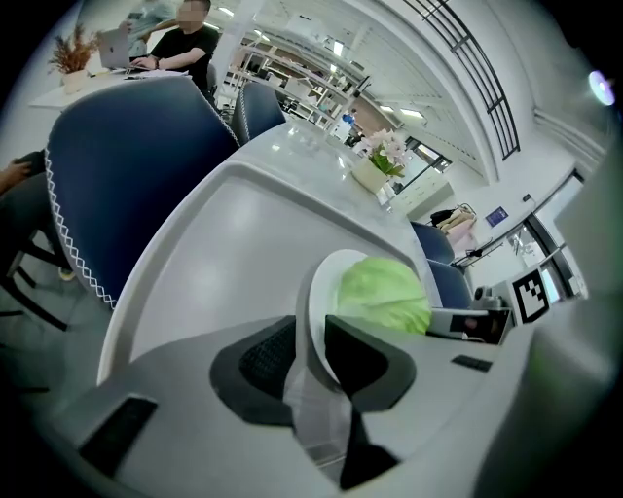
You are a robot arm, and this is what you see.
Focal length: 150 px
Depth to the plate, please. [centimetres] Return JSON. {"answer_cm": 12.7}
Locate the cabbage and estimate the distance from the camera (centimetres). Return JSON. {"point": [385, 292], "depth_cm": 11.8}
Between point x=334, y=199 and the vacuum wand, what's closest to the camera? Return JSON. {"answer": null}
